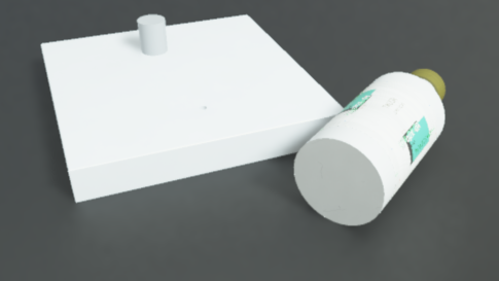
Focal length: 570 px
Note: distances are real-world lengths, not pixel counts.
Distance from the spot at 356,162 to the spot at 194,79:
6.9 inches
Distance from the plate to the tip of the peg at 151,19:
1.0 inches
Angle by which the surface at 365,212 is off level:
90°
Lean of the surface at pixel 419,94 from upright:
62°
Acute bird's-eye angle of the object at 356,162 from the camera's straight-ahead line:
35°
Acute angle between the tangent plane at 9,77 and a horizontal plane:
0°
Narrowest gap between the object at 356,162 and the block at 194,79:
0.2 inches
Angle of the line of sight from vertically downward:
57°
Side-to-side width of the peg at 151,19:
0.9 inches
